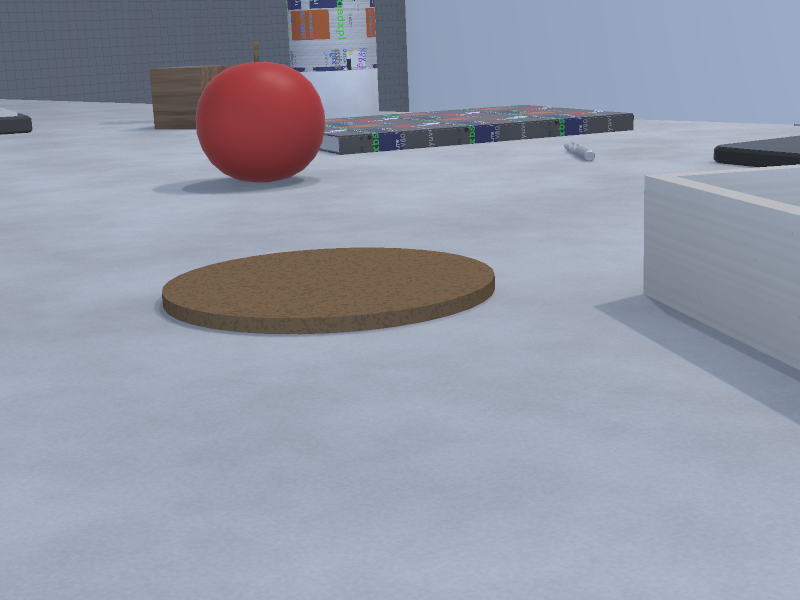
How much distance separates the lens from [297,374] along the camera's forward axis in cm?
24.6

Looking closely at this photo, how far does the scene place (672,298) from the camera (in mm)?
289

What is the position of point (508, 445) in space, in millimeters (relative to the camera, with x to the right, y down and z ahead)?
(19, 25, 199)

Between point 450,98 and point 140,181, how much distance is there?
4837mm

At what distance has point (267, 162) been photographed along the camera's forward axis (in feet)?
1.805

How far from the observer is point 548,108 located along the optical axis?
84.7 centimetres

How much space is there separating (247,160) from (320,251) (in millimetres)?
198

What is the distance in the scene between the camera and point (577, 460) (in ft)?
0.627

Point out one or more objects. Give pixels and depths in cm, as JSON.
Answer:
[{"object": "coaster", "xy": [328, 290], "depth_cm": 30.7}]

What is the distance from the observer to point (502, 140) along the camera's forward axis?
733 mm

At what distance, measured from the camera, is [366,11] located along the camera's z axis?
988 millimetres

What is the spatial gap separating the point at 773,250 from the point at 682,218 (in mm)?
42

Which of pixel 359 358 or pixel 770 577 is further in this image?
pixel 359 358

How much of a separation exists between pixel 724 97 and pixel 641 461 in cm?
443.7

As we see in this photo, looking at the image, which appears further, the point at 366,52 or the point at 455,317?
the point at 366,52

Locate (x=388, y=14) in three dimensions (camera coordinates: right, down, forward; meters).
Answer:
(-0.053, -1.321, 5.359)

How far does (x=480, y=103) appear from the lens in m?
5.225

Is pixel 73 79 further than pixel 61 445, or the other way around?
pixel 73 79
